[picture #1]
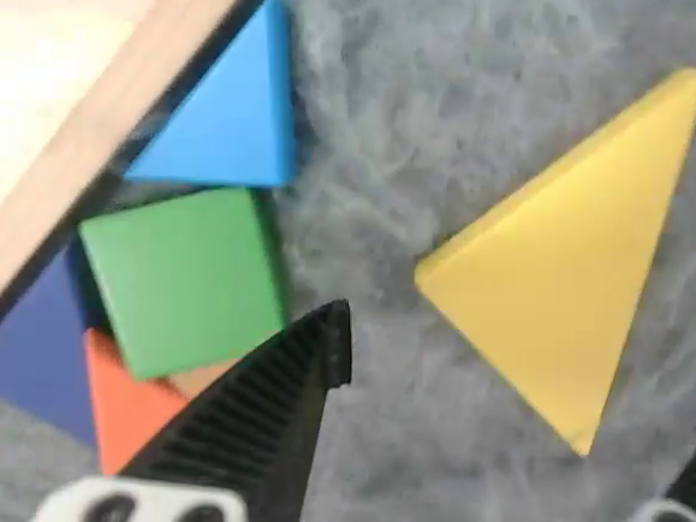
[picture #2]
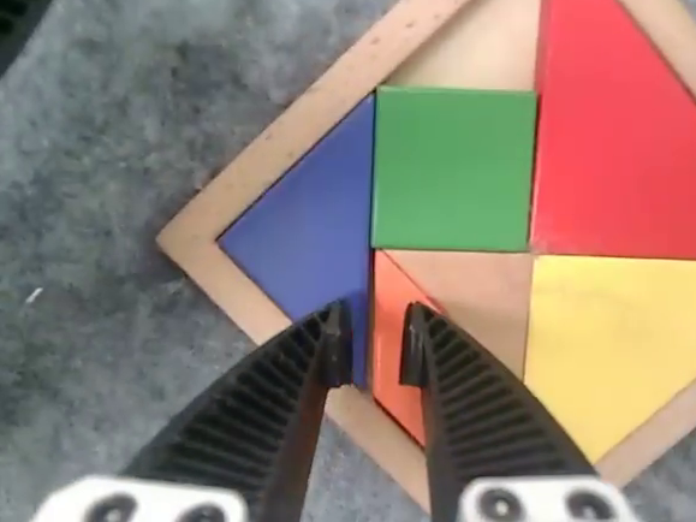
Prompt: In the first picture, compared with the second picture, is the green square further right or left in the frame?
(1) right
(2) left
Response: (2) left

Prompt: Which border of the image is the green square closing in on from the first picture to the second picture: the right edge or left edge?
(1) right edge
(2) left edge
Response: (1) right edge

